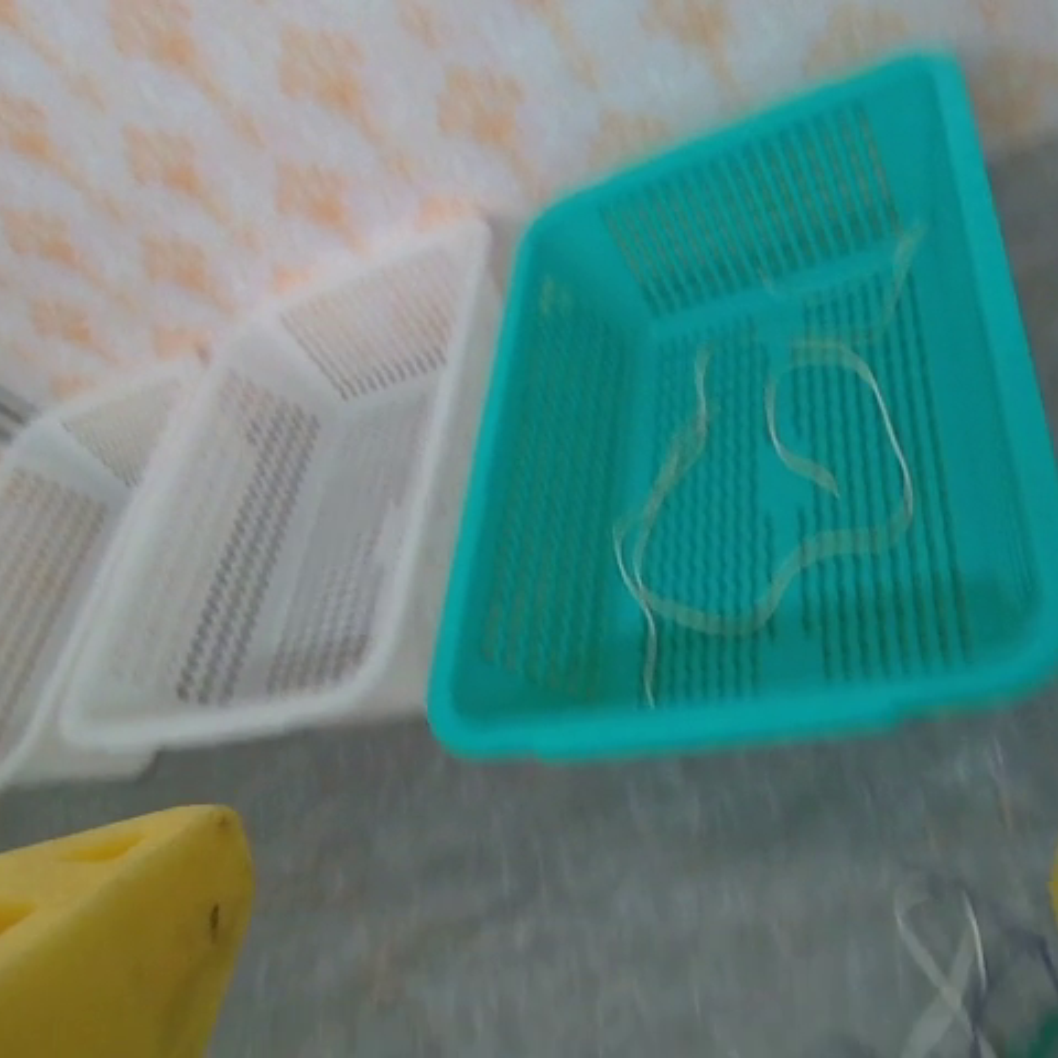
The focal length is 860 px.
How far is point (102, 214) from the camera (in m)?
0.604
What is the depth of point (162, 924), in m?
0.079
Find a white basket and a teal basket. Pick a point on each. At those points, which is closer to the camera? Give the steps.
White basket: pixel (14, 574), depth ≈ 73.6 cm
Teal basket: pixel (832, 221), depth ≈ 50.9 cm
Comparison: 50.9 < 73.6
Closer to the camera: teal basket
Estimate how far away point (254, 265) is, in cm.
63.6
